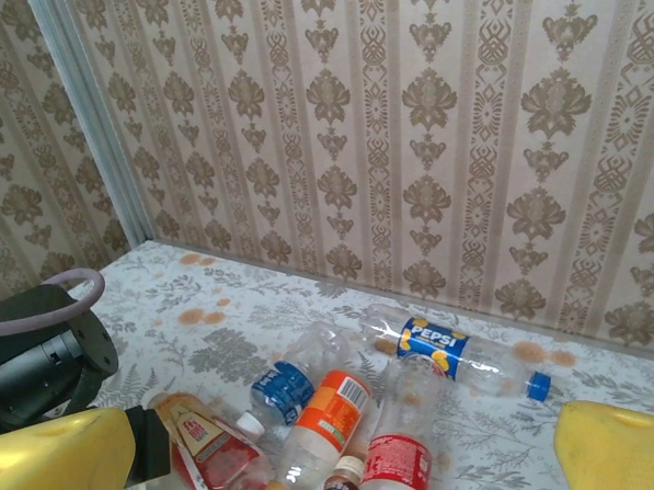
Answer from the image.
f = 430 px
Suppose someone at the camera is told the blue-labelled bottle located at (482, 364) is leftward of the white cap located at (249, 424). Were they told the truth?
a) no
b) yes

a)

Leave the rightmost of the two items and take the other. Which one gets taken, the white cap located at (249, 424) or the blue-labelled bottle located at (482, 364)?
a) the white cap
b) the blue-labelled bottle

a)

